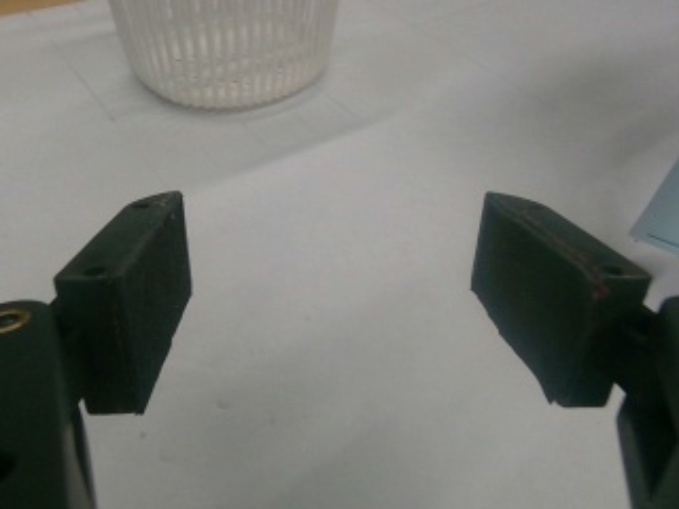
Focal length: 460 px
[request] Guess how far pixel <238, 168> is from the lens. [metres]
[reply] Approximately 0.237 metres
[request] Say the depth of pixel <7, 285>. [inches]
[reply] Approximately 7.0 inches
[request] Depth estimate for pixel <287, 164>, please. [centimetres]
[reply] Approximately 24.4 centimetres
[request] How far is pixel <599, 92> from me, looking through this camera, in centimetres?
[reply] Approximately 33.2 centimetres
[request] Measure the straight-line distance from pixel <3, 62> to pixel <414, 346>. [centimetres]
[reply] Approximately 29.7 centimetres
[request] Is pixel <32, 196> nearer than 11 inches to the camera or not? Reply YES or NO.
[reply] YES
